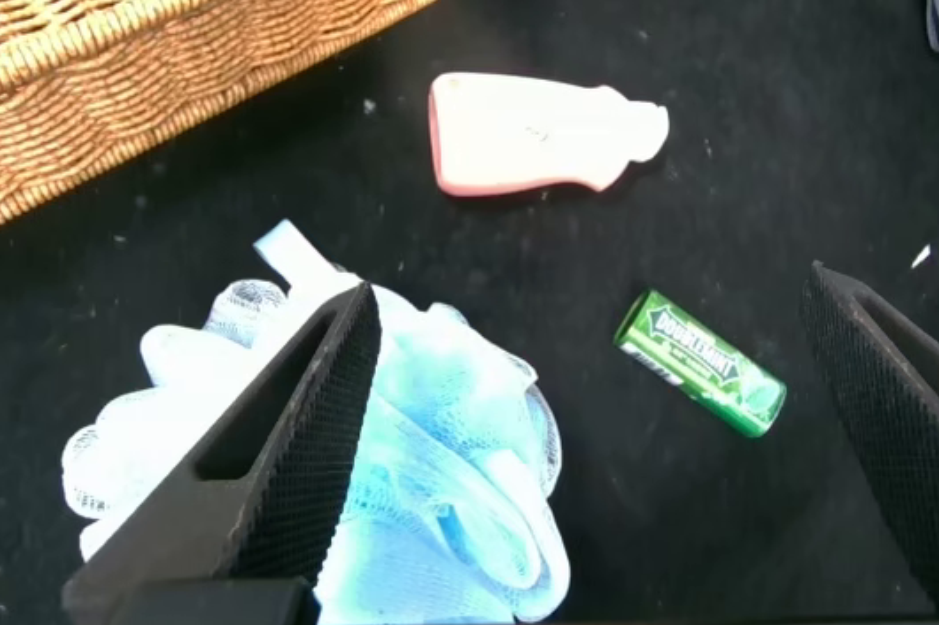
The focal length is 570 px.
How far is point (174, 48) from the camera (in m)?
0.201
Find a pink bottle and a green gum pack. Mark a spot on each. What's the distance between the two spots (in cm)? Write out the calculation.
Pink bottle: at (528, 131), depth ≈ 25.1 cm
Green gum pack: at (663, 339), depth ≈ 25.7 cm
Offset across the image ≈ 10.9 cm
Depth offset = 25.7 - 25.1 = 0.6 cm
Total distance = √(offset across the image² + depth offset²) = √(10.9² + 0.6²) = 10.9 cm
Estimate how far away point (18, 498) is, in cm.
19.4
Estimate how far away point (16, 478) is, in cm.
19.6
